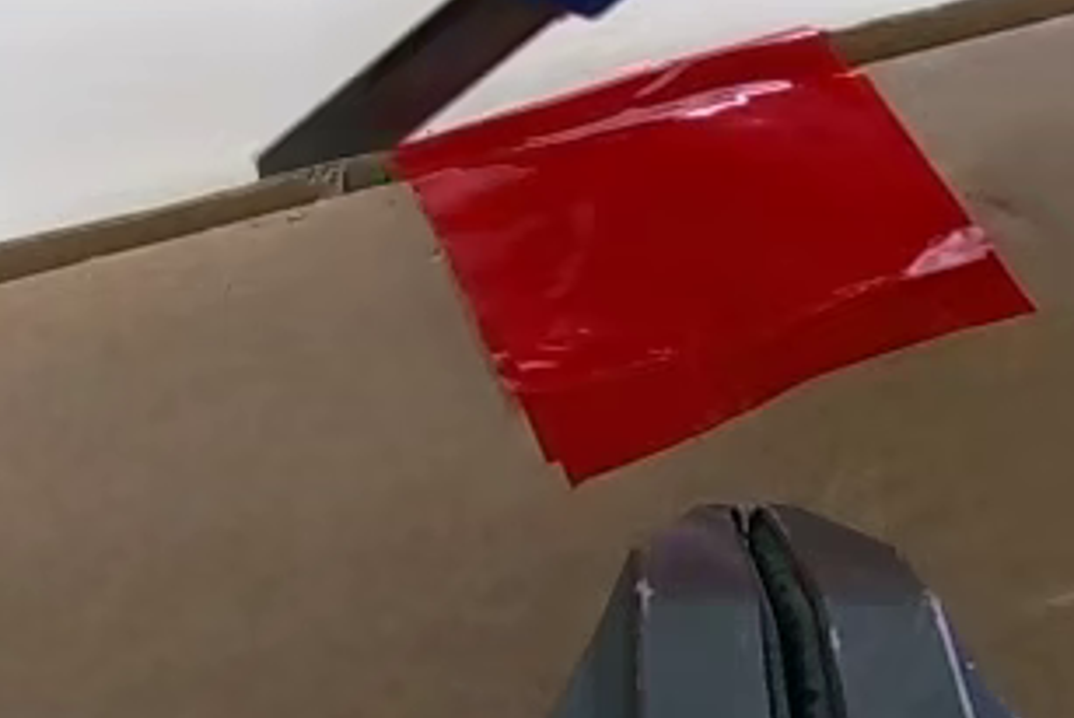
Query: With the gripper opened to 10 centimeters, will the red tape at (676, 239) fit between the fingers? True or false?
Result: True
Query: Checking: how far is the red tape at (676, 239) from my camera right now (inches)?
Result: Close to 5.0 inches.
